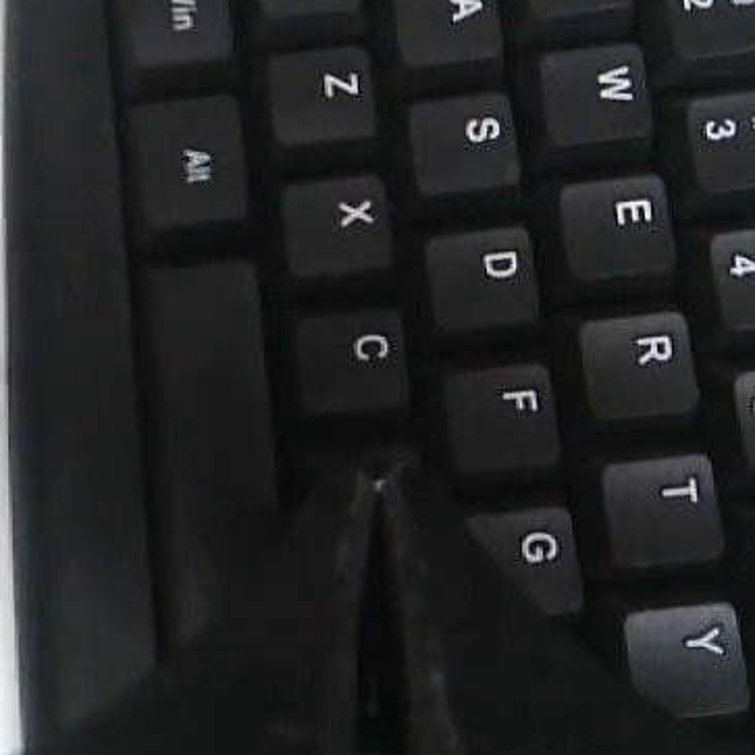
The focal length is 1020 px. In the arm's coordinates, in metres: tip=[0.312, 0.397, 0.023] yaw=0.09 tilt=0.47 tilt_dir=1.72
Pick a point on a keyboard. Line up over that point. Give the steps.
Keyboard: pixel (583, 184)
Where the gripper would land: (375, 580)
Error right in the picture ≈ 0.027 m
Error up in the picture ≈ 0.054 m
Picture right, in the arm's axes = (cos(yaw), sin(yaw)) = (cos(0.09), sin(0.09)) = (0.996, 0.090)
Picture up, in the arm's axes = (-sin(yaw), cos(yaw)) = (-0.090, 0.996)
Move = error right × picture right + error up × picture up = 0.027 × (0.996, 0.090) + 0.054 × (-0.090, 0.996) = (0.022, 0.056) m
Goal = tip + move = (0.312, 0.397) + (0.022, 0.056) = (0.334, 0.453) m
Length of the move = √(0.022² + 0.056²) = 0.060 m
Lined up before the move (within 0.02 m)? 0.060 ≥ 0.02, so no
